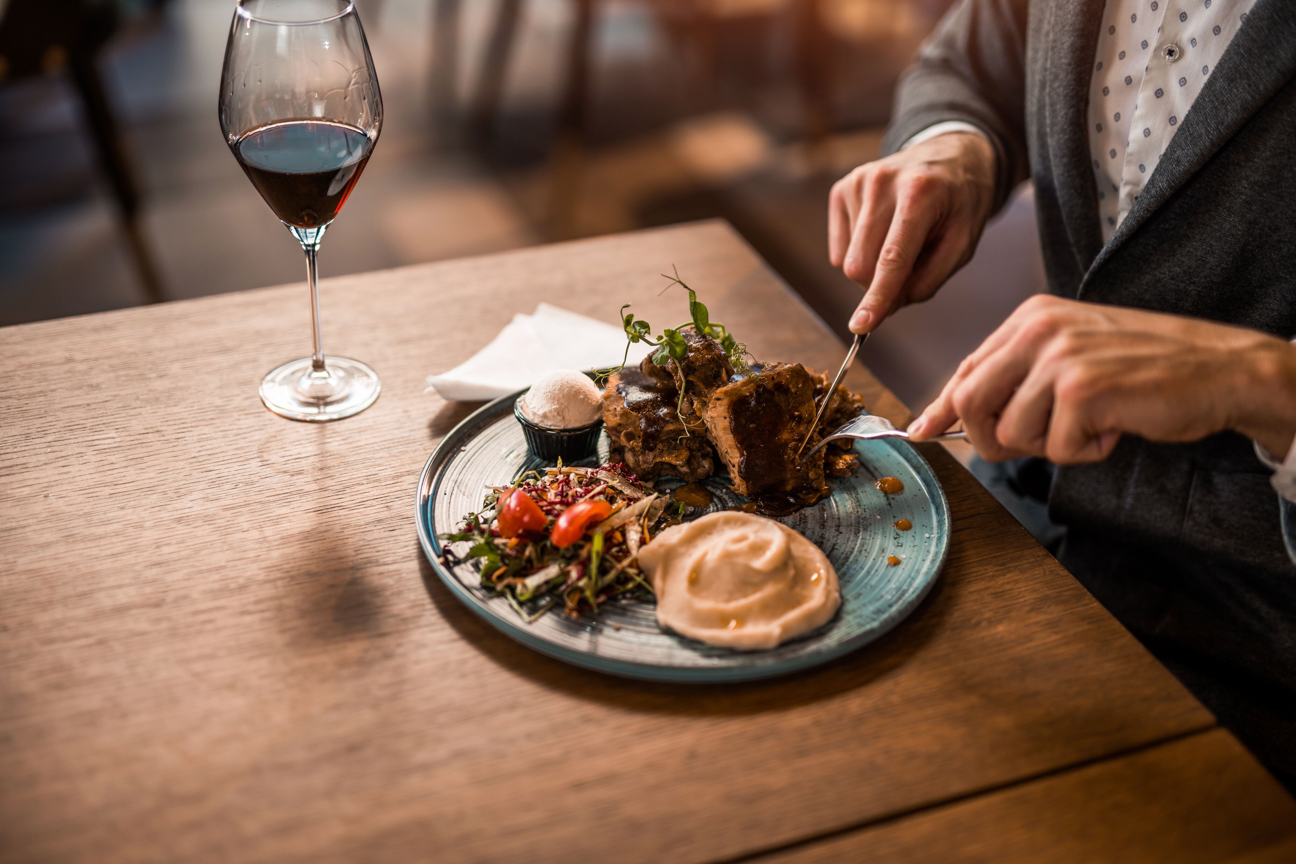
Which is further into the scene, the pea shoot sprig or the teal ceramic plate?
The pea shoot sprig.
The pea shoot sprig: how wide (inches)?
2.8 inches.
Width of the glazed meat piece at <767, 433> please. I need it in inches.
2.8 inches.
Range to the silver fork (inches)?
28.7 inches.
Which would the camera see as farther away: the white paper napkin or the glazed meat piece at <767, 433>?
The white paper napkin.
